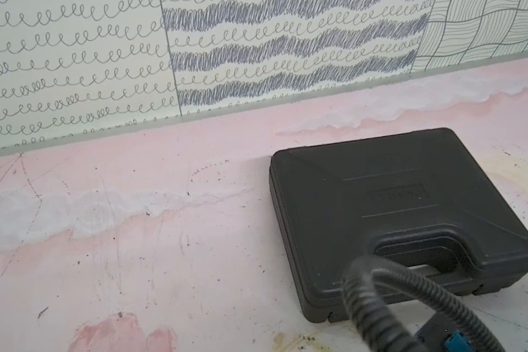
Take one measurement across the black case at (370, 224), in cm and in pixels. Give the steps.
True size ≈ 23.6 cm
Opposite edges: (283, 241), (505, 199)
Size in the image = √((505 − 283)² + (241 − 199)²) = 226 px
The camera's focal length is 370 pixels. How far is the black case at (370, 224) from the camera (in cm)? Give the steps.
Distance = focal length × true size ÷ size in the image = 370 × 23.6 ÷ 226 = 38.6 cm
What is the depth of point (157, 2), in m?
0.471
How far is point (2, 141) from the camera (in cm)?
55.1
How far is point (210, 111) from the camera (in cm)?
60.4
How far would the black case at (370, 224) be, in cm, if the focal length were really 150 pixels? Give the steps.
Distance = focal length × true size ÷ size in the image = 150 × 23.6 ÷ 226 = 15.7 cm
